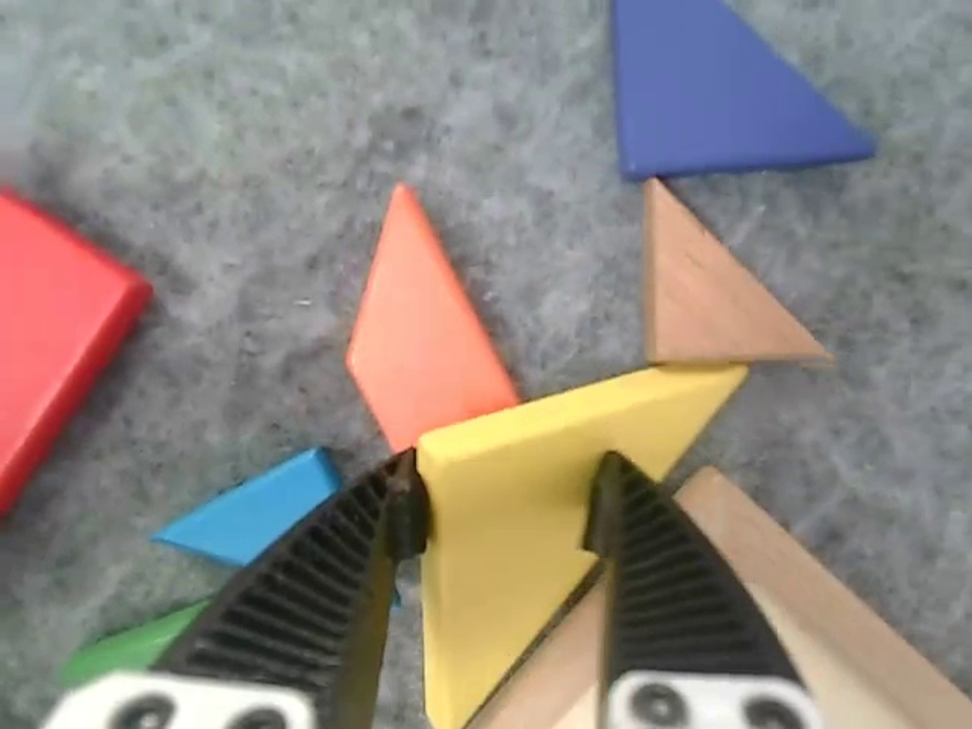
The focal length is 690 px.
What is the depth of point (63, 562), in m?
0.140
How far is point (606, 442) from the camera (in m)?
0.131
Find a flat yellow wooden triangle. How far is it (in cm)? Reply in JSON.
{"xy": [532, 486], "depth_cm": 12.4}
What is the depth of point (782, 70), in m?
0.130
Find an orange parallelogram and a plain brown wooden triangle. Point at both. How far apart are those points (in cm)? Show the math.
Orange parallelogram: pixel (427, 325), depth ≈ 13.3 cm
Plain brown wooden triangle: pixel (699, 296), depth ≈ 13.4 cm
Offset across the image ≈ 5.3 cm
Depth offset = 13.4 − 13.3 = 0.1 cm
Distance = √(offset across the image² + depth offset²) = √(5.3² + 0.1²) = 5.3 cm
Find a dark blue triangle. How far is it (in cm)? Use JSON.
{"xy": [714, 99], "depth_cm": 13.0}
